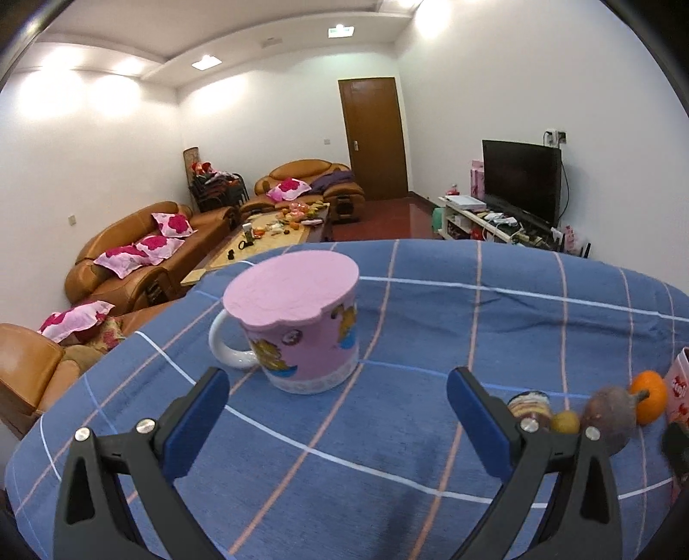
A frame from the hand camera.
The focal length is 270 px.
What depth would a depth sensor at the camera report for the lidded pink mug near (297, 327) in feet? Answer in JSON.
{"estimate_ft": 0.5}
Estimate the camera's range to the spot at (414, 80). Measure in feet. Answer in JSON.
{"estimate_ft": 8.5}
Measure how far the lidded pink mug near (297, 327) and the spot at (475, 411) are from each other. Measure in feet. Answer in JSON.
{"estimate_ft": 0.4}
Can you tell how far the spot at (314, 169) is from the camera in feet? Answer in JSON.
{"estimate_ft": 11.1}
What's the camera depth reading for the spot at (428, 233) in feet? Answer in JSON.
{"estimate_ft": 8.7}
